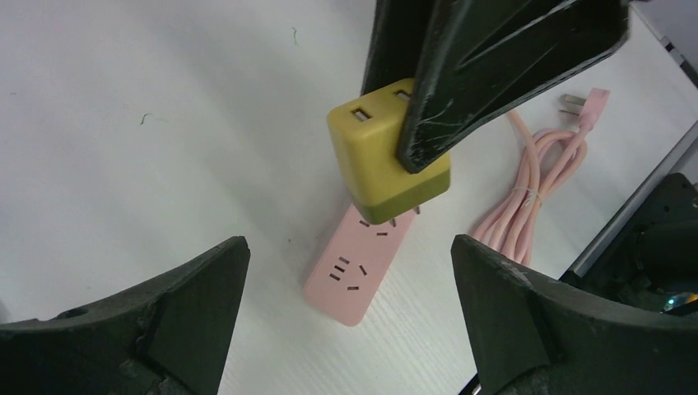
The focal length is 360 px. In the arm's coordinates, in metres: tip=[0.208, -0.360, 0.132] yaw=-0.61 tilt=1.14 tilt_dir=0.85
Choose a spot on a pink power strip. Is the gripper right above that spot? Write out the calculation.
Pink power strip: at (347, 275)
Where the gripper would land: (318, 260)
Error right in the image ~ 0.020 m
Error up in the image ~ -0.009 m
Image right, in the arm's axes = (cos(yaw), sin(yaw)) = (cos(-0.61), sin(-0.61)) = (0.820, -0.573)
Image up, in the arm's axes = (-sin(yaw), cos(yaw)) = (0.573, 0.820)
Move = error right * image right + error up * image up = 0.020 * (0.820, -0.573) + (-0.009) * (0.573, 0.820) = (0.011, -0.019) m
Target = tip + move = (0.208, -0.360) + (0.011, -0.019) = (0.219, -0.379) m
Distance to move = sqrt(0.011**2 + (-0.019)**2) = 0.022 m
Lined up (within 0.02 m)? 0.022 >= 0.02, so no
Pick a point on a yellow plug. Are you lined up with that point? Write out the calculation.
Yellow plug: at (388, 191)
Where the gripper would land: (318, 260)
Error right in the image ~ 0.010 m
Error up in the image ~ 0.017 m
Image right, in the arm's axes = (cos(yaw), sin(yaw)) = (cos(-0.61), sin(-0.61)) = (0.820, -0.573)
Image up, in the arm's axes = (-sin(yaw), cos(yaw)) = (0.573, 0.820)
Move = error right * image right + error up * image up = 0.010 * (0.820, -0.573) + 0.017 * (0.573, 0.820) = (0.018, 0.008) m
Target = tip + move = (0.208, -0.360) + (0.018, 0.008) = (0.226, -0.352) m
Distance to move = sqrt(0.018**2 + 0.008**2) = 0.01970 m
Lined up (within 0.02 m)? 0.01970 < 0.02, so yes
